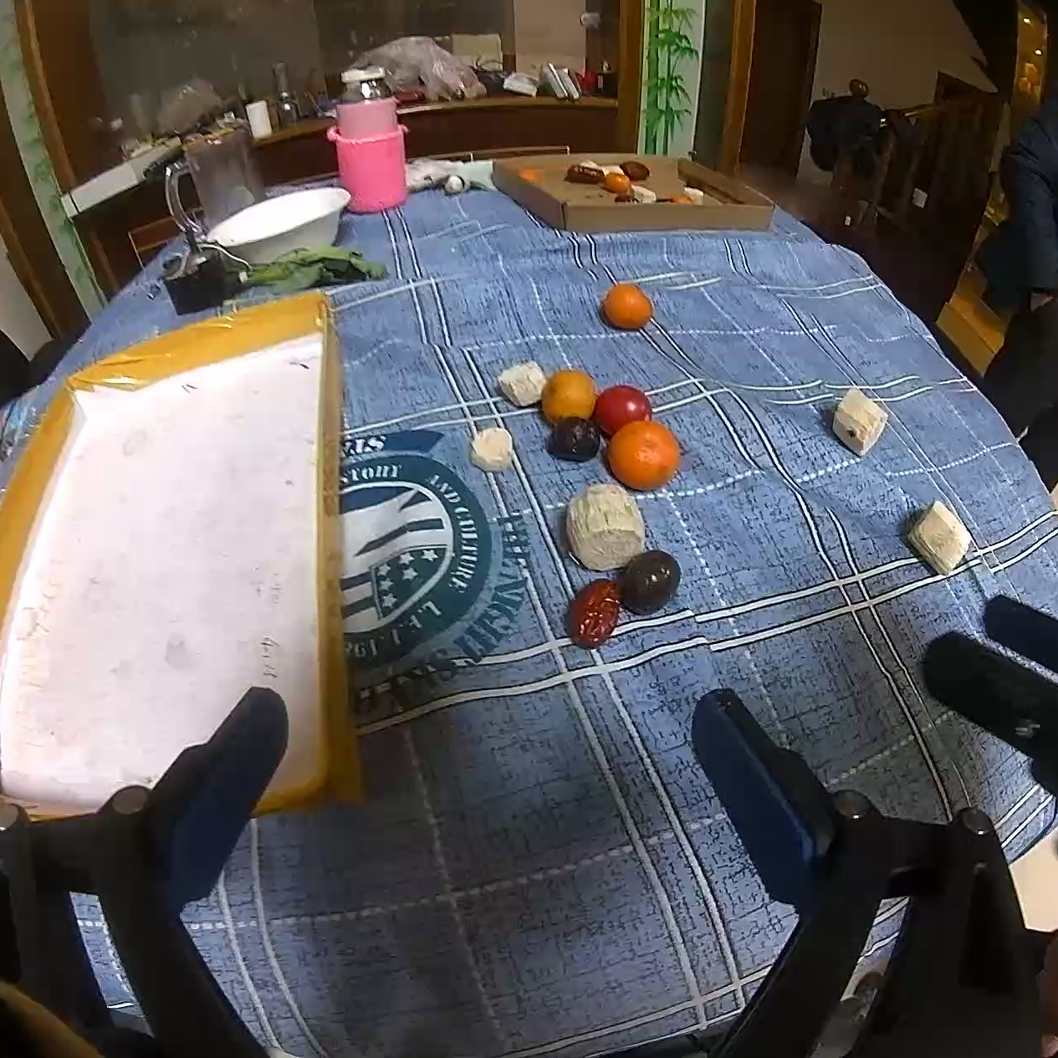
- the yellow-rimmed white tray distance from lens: 20.5 centimeters
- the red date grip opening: 2.1 centimeters
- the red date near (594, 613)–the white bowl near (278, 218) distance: 51.8 centimeters
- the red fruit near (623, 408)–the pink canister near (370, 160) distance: 45.0 centimeters
